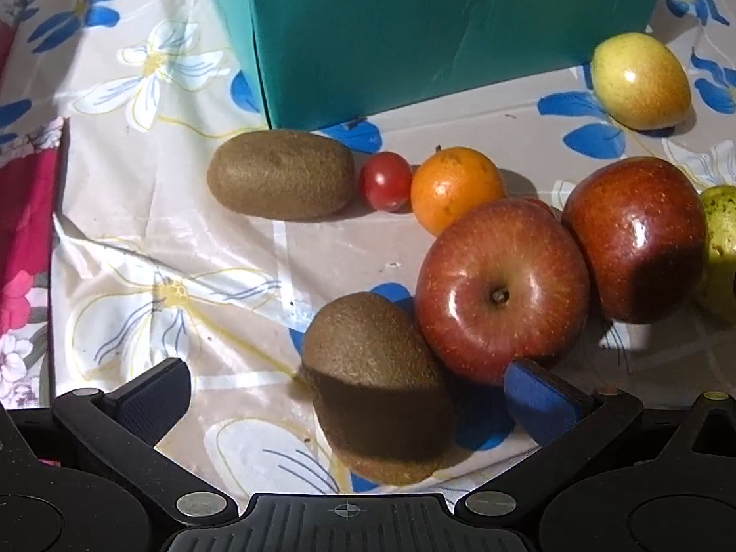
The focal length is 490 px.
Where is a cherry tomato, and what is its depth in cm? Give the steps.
Position in the image: (385, 180)
Opposite edges: (382, 210), (388, 152)
Size in the image = √((388 − 382)² + (210 − 152)²) = 58 px
True size ≈ 2.7 cm
Depth = focal length × true size / size in the image = 490 × 2.7 / 58 = 22.8 cm
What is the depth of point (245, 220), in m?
0.229
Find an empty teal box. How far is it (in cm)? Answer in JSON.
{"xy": [436, 6], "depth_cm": 21.5}
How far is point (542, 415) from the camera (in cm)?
10.9
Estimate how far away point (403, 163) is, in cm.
21.9
